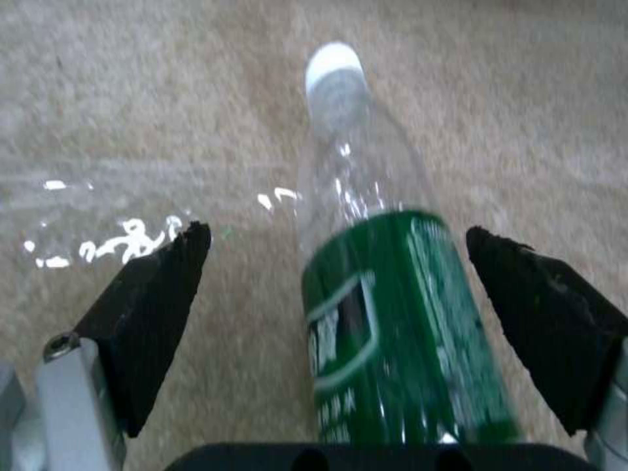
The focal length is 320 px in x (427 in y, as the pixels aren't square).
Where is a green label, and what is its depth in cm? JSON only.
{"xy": [404, 373], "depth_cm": 8.2}
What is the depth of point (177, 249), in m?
0.10
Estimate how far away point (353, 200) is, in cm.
11.0
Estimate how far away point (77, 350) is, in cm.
6.2
